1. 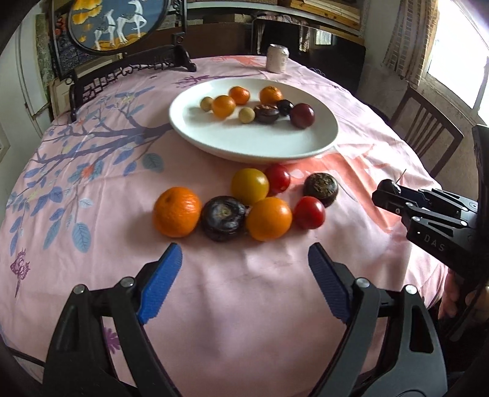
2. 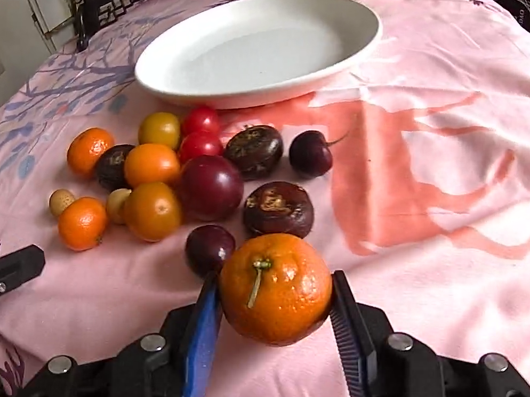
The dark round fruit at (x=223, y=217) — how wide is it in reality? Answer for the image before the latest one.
Around 37mm
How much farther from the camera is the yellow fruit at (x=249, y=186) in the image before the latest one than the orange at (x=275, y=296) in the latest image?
70mm
